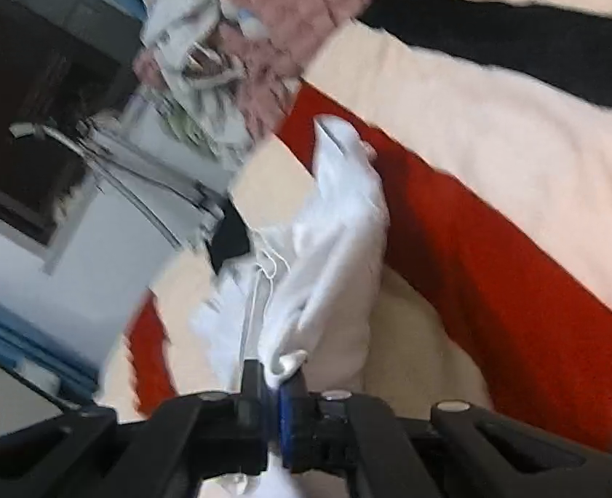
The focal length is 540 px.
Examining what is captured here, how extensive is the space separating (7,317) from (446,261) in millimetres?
2008

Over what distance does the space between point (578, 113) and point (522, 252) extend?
10.3 centimetres

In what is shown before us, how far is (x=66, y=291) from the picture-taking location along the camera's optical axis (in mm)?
1956

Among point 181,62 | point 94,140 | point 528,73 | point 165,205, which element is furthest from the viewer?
point 165,205

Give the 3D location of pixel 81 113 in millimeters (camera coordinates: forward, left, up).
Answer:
(1853, 834, 505)

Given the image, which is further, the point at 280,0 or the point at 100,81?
the point at 100,81

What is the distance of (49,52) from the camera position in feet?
5.709

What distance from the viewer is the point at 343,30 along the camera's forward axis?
0.744m

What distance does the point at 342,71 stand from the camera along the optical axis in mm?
689

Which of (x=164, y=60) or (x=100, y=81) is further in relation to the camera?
(x=100, y=81)

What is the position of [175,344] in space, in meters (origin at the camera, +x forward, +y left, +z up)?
(0.699, 0.173, -0.127)

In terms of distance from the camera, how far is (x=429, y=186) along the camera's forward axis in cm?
42.7

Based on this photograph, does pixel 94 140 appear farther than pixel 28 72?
No

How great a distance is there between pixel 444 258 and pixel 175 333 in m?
0.457

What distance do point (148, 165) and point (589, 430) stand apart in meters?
1.490

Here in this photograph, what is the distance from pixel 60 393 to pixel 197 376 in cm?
160.0

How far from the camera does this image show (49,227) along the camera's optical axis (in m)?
1.945

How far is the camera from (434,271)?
1.203ft

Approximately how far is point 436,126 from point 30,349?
192.5cm

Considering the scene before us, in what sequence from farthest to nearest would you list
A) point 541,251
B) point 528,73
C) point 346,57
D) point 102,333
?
point 102,333 → point 346,57 → point 528,73 → point 541,251

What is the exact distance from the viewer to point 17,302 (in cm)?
192.9

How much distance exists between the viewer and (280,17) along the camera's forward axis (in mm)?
1140

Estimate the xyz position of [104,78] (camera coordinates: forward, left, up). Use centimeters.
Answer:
(182.9, 73.7, 62.8)
